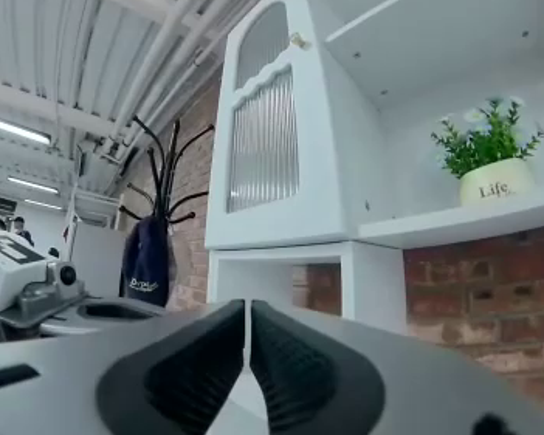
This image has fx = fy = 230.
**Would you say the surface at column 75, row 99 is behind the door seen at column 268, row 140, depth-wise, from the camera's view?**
yes

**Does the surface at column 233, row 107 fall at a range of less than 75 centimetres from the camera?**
yes

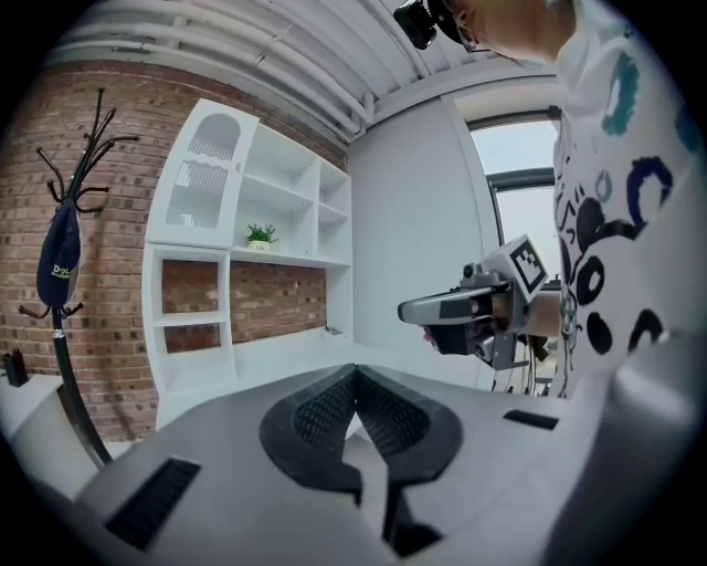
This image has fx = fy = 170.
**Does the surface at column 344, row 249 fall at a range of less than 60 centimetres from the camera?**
no

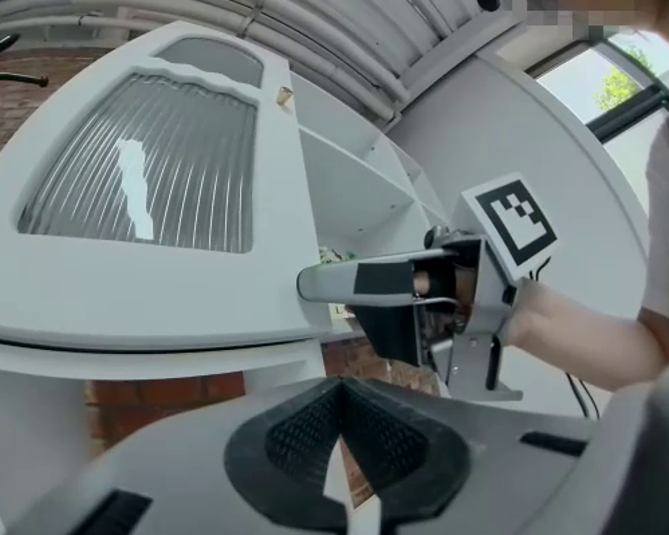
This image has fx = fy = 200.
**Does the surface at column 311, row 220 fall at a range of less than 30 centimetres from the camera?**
yes

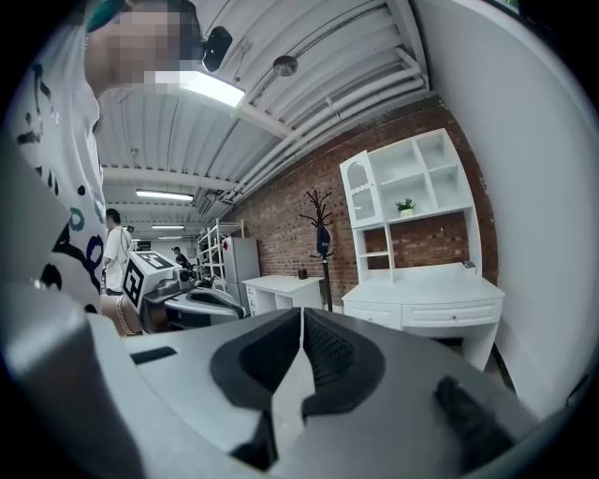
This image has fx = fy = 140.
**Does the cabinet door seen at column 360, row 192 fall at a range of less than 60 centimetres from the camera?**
no

